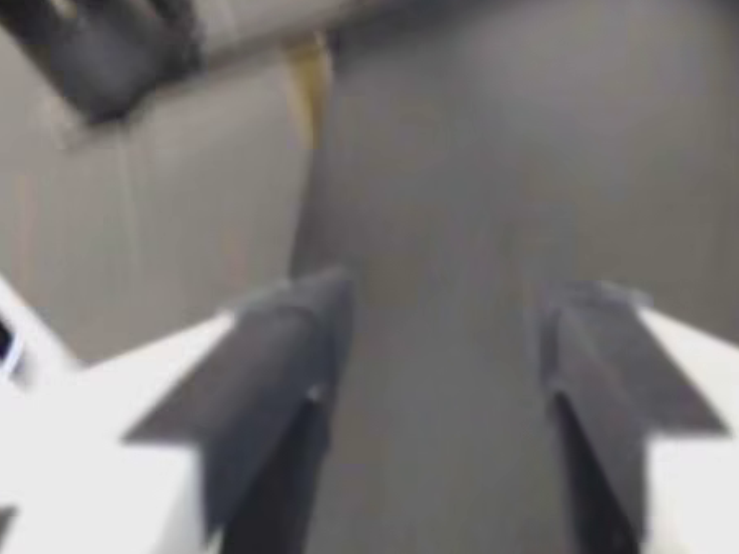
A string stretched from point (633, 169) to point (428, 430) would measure 18.8 cm.
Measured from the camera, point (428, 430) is 51.1 cm away.
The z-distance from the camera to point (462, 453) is 49.2 cm.
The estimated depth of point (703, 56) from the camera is 60.7 cm.
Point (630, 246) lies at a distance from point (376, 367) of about 14.8 cm.
